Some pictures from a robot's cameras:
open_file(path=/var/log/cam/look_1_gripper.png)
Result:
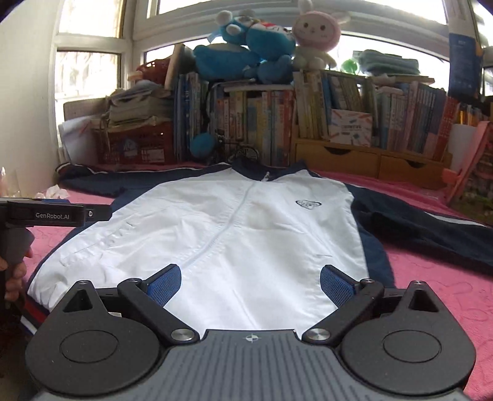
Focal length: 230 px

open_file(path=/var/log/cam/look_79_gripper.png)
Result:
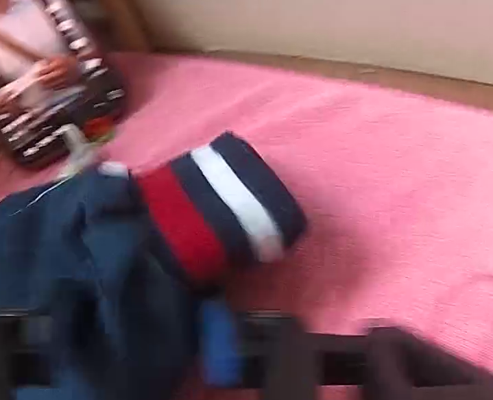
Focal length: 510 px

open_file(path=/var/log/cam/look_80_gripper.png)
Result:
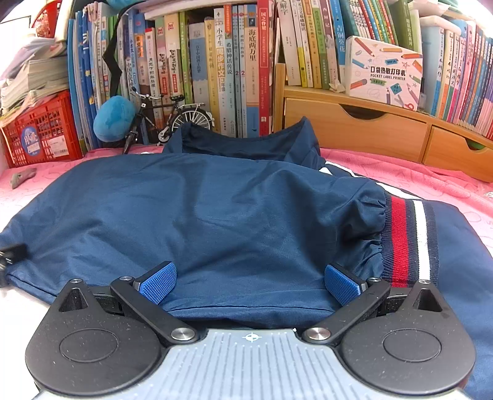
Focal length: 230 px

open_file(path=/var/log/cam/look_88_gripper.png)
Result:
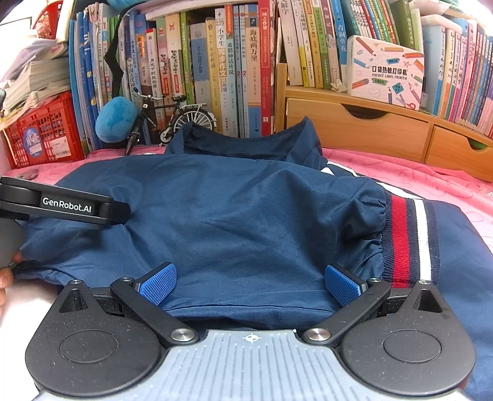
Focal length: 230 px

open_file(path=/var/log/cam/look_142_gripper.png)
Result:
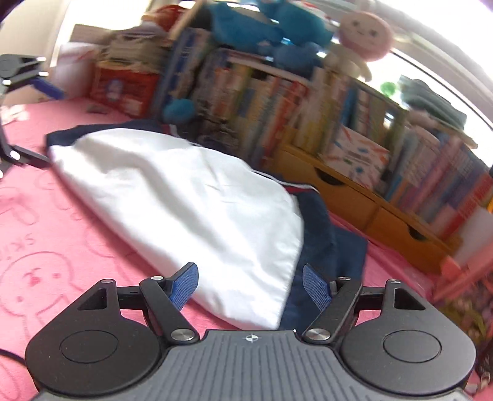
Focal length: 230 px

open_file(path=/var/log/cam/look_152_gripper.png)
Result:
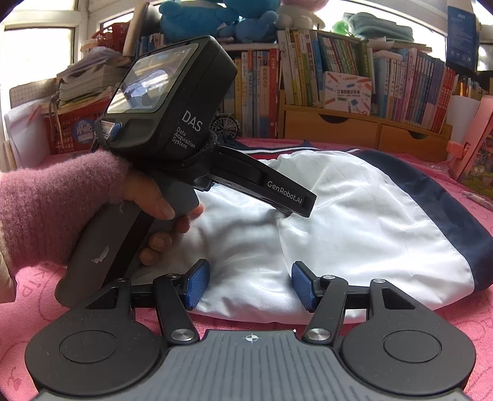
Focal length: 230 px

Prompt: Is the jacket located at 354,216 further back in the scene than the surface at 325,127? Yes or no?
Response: No

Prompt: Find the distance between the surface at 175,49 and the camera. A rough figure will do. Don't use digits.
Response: Four inches

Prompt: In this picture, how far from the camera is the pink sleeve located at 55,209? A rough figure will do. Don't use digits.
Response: Four inches

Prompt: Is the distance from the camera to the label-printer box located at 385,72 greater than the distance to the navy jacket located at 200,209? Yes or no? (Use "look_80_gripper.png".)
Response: Yes

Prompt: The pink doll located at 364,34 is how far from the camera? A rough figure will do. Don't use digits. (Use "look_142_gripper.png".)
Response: Fifteen inches

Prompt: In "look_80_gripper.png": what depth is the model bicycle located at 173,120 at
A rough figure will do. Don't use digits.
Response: Thirteen inches

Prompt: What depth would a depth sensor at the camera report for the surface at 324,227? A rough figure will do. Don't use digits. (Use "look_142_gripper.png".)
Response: Twelve inches

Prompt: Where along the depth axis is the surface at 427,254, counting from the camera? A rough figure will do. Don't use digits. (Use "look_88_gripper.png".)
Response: Five inches

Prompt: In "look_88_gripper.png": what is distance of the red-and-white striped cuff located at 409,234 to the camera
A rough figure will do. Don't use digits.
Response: Six inches

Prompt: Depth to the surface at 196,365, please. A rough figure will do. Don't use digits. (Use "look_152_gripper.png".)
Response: Two inches

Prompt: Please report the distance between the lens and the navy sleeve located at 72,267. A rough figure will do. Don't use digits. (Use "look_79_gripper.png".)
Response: Five inches

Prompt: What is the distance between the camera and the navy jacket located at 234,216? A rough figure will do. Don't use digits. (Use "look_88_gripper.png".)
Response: Six inches

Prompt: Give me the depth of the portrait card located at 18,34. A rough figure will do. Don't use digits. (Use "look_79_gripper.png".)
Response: Nine inches

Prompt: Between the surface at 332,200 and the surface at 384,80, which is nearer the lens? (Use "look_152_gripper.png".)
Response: The surface at 332,200

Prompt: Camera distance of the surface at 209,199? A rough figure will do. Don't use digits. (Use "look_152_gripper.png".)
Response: Nine inches

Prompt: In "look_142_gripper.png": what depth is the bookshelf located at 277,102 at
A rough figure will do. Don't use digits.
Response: Nineteen inches

